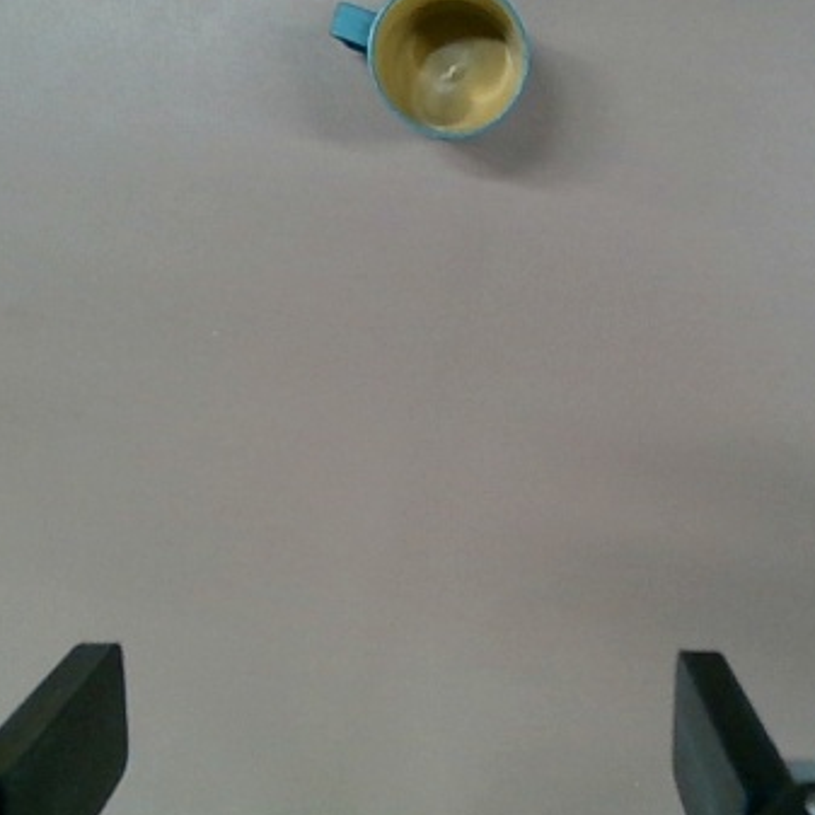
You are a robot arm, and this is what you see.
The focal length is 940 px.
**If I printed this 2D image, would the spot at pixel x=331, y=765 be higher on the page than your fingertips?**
No

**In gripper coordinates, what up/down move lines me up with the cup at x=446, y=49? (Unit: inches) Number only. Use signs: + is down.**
-7.0

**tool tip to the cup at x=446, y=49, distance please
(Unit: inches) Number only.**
17.4

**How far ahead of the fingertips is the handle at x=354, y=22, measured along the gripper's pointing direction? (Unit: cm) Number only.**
34.9

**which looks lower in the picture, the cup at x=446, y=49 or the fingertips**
The fingertips

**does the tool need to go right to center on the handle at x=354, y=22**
No

